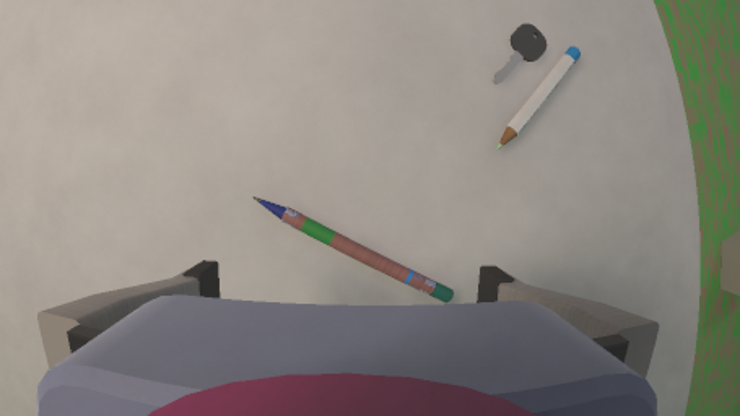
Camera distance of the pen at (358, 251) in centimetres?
23.1 cm
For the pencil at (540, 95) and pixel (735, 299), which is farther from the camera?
pixel (735, 299)
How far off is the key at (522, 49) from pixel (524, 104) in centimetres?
3.8 cm
